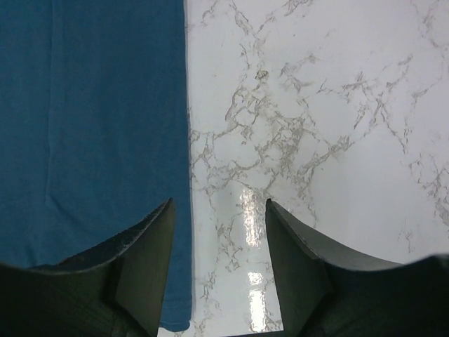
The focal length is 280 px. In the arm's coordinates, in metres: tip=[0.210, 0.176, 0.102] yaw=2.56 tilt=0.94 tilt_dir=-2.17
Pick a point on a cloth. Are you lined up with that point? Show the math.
Cloth: at (94, 128)
Going straight down, the gripper lands at: (217, 200)
Gap right in the image ≈ -0.104 m
Gap up in the image ≈ 0.062 m
Image right, in the arm's axes = (cos(yaw), sin(yaw)) = (cos(2.56), sin(2.56)) = (-0.836, 0.549)
Image up, in the arm's axes = (-sin(yaw), cos(yaw)) = (-0.549, -0.836)
Move = gap right × image right + gap up × image up = -0.104 × (-0.836, 0.549) + 0.062 × (-0.549, -0.836) = (0.053, -0.109) m
Target = tip + move = (0.210, 0.176) + (0.053, -0.109) = (0.263, 0.067) m
Length of the move = √(0.053² + (-0.109)²) = 0.121 m
Lined up (within 0.02 m)? 0.121 ≥ 0.02, so no
